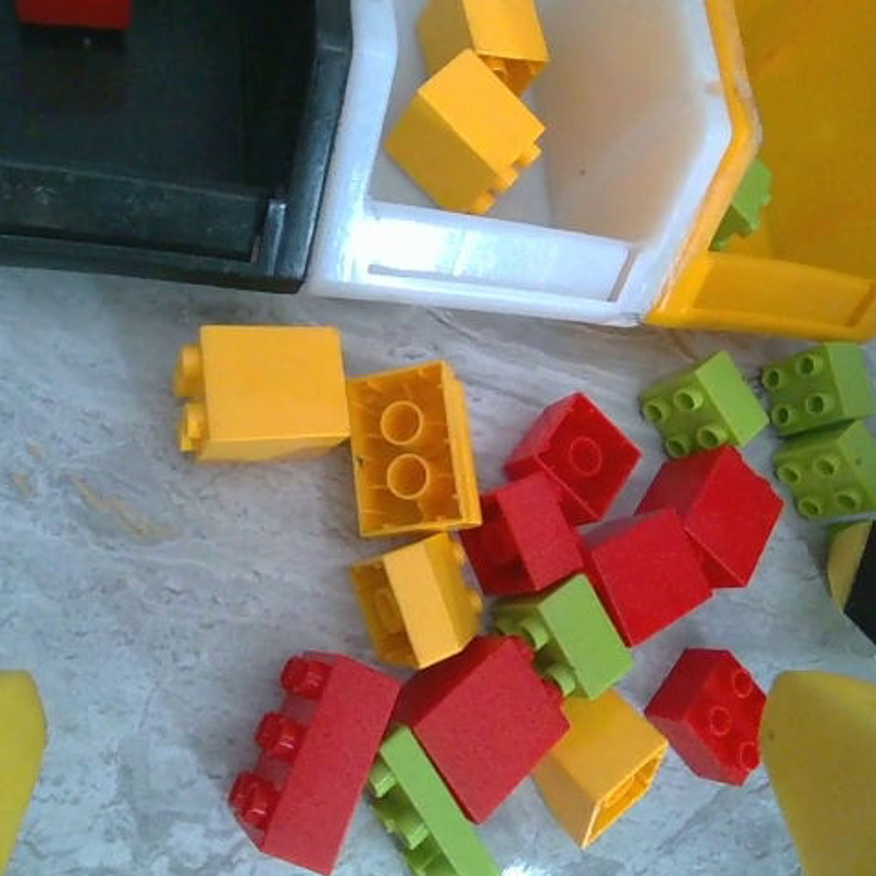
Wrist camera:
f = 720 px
am I lined up on the white bin at column 579, row 243 to within 0.04 metres
Answer: no
you need to point at the black bin at column 191, row 105 - up or down in your camera picture?
Answer: up
Would the white bin at column 579, row 243 remain out ahead of the end effector after it moves 0.3 metres forward?
Answer: no
For alignment with the black bin at column 191, row 105, would you move the gripper left or right?
Answer: left
Looking down the gripper's axis, how far ahead of the tips is the black bin at column 191, row 105 (metres)?
Answer: 0.189
